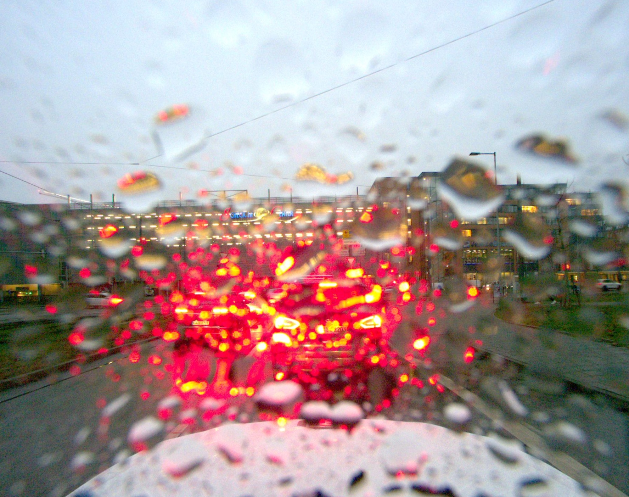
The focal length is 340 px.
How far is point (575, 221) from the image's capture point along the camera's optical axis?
15188 millimetres

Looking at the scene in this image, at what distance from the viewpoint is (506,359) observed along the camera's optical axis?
683 cm

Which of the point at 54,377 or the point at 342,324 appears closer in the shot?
the point at 342,324

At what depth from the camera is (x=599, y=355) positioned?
20.5ft

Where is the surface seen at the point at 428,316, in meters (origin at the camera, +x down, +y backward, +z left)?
(3.07, -15.18, -5.16)

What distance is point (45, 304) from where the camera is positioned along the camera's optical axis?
55147mm

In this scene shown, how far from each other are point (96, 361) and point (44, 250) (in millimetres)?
35398

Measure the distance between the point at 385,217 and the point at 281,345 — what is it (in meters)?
23.6

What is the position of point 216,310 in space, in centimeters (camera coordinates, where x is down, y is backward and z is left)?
(189, -1031, 297)

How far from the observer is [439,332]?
10639mm

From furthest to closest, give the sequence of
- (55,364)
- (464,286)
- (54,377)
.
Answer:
(464,286) > (55,364) > (54,377)

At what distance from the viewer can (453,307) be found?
19.6 metres

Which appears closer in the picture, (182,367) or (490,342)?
(490,342)

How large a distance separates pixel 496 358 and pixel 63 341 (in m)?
11.8

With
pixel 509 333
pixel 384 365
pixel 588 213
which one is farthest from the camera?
pixel 588 213

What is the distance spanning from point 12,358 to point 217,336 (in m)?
4.61

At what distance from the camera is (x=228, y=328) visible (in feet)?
33.6

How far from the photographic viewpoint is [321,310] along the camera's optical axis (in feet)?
16.9

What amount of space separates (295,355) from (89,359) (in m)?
5.32

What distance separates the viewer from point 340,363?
16.2 feet

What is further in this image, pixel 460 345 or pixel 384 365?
pixel 460 345

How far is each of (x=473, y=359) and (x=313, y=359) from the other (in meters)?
4.24

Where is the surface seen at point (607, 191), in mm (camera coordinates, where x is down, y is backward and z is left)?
(-2263, -14331, -12078)
